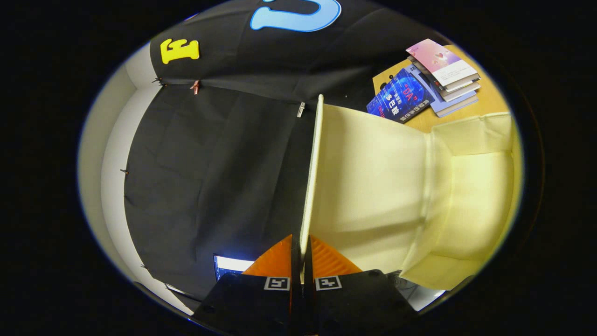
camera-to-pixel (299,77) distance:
69.1 centimeters
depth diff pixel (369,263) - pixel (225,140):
-61.8 centimeters
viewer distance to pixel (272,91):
78.1 centimeters
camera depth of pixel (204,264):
71.6 centimeters
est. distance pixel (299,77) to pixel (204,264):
148.0 centimeters
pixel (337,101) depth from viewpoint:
82.0 centimeters
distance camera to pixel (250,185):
81.9 centimeters
